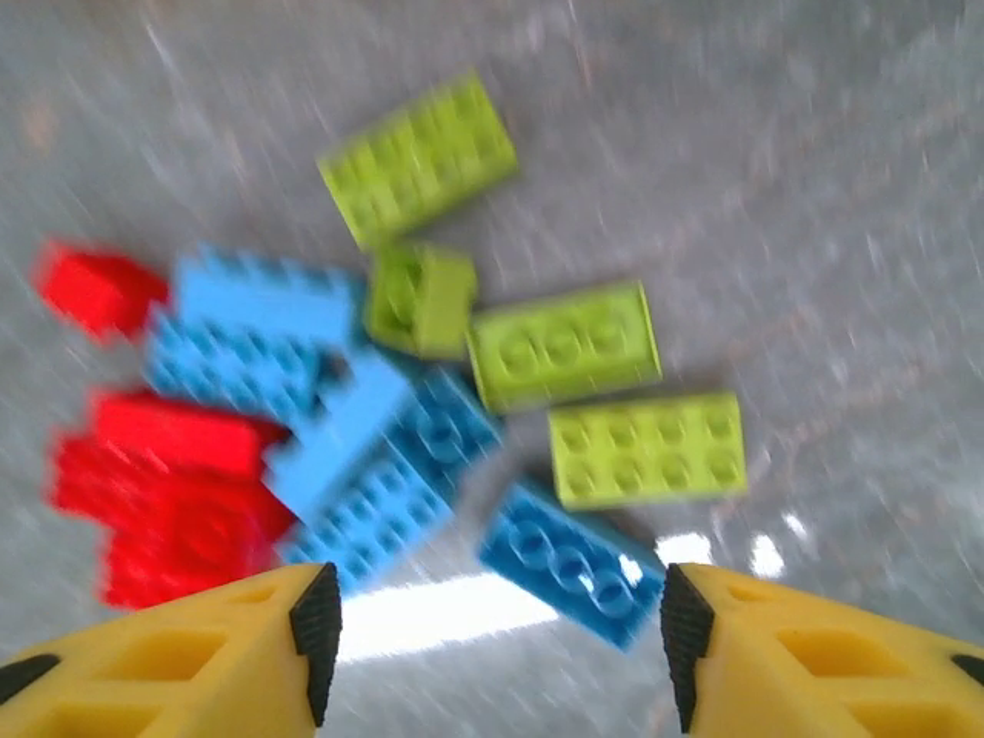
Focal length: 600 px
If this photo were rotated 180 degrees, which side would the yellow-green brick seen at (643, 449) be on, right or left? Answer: Left.
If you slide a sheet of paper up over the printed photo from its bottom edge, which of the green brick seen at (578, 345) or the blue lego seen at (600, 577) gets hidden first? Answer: The blue lego.
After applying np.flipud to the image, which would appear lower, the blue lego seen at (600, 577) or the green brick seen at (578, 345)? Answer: The green brick.
